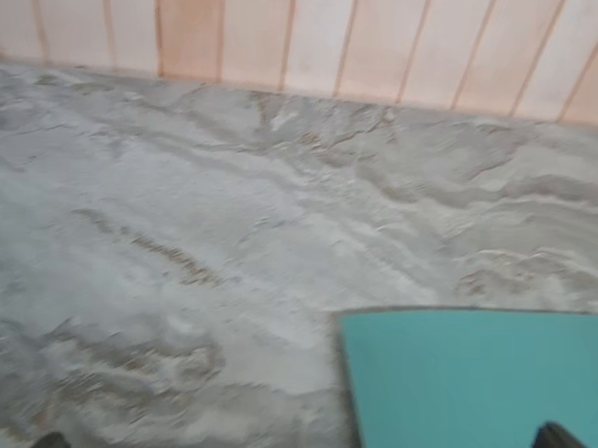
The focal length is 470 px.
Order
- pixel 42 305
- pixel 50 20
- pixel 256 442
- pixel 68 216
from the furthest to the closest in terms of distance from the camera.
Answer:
pixel 50 20 → pixel 68 216 → pixel 42 305 → pixel 256 442

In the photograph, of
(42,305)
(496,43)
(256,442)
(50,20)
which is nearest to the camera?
(256,442)

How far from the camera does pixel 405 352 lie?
0.312m

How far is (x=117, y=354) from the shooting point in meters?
0.285

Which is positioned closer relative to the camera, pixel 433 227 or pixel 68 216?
pixel 68 216

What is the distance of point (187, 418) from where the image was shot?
0.268 m

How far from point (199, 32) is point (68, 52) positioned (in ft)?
0.471

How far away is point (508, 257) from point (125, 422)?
30.4 cm

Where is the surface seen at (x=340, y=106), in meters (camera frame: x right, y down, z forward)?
(0.044, -0.119, 0.493)

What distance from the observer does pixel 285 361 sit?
297mm

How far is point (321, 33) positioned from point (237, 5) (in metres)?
0.094

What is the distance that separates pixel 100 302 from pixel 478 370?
24.9cm

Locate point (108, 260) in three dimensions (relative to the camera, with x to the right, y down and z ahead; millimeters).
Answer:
(-132, 23, 326)

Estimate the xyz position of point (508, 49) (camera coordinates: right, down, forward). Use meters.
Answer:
(0.239, -0.186, 0.516)

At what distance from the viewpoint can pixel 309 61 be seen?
0.514 meters

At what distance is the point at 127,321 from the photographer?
300 millimetres

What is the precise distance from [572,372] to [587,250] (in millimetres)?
130

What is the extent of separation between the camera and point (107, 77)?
0.467 metres

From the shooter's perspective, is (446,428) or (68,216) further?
(68,216)

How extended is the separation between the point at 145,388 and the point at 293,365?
87mm

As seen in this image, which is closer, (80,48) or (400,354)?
(400,354)

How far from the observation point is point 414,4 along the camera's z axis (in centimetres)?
47.8

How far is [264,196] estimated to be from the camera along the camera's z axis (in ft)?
1.282
